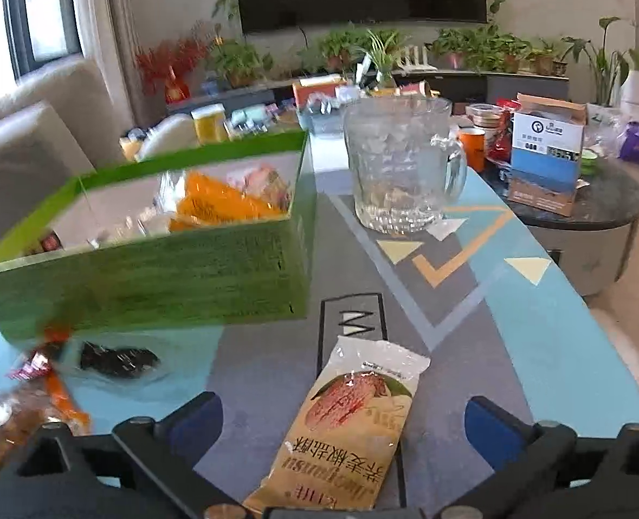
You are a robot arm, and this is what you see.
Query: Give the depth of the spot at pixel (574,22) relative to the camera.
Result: 82.8 in.
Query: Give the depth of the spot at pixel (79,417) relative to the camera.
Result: 6.7 in.
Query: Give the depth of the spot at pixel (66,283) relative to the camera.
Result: 9.1 in.
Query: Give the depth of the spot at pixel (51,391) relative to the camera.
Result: 7.7 in.
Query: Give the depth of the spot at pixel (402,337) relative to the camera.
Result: 8.6 in.
